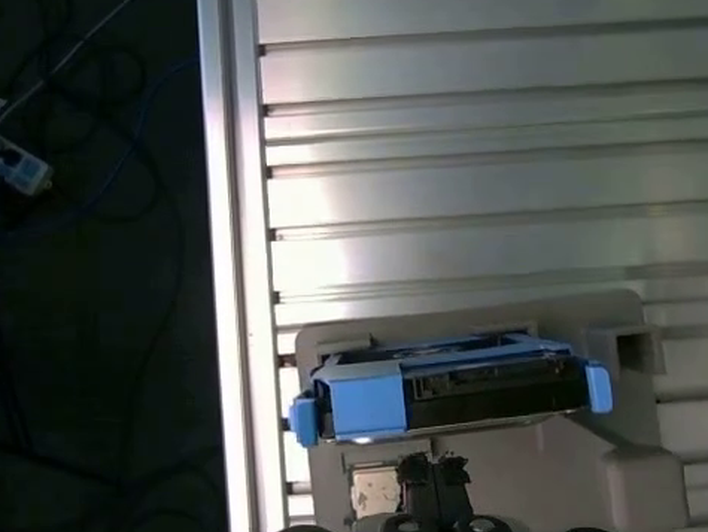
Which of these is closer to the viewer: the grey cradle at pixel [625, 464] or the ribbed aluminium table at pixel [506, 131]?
The grey cradle.
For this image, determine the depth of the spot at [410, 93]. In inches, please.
14.9 inches.
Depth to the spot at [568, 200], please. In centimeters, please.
36.9 centimeters.
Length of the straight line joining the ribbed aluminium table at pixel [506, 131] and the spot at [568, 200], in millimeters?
59 millimeters.
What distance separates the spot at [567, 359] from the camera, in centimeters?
21.4 centimeters.
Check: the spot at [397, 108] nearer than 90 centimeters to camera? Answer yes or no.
Yes.
